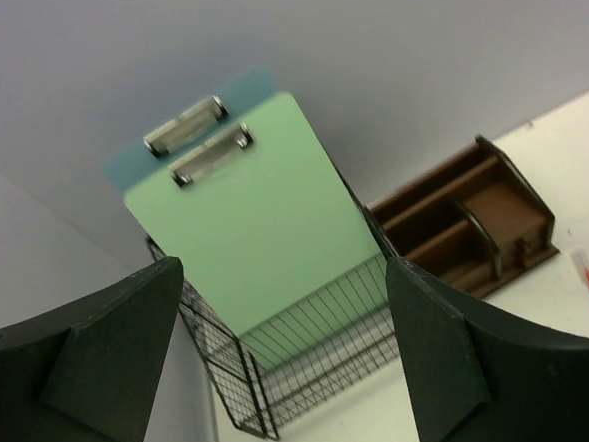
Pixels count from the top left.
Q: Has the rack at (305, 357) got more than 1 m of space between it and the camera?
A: nope
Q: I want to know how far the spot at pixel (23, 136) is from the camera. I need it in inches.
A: 17.9 in
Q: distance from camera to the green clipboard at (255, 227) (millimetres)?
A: 449 mm
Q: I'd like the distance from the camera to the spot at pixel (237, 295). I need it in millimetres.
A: 471 mm
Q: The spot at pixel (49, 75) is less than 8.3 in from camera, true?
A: nope
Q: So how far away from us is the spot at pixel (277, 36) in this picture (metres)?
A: 0.455 m
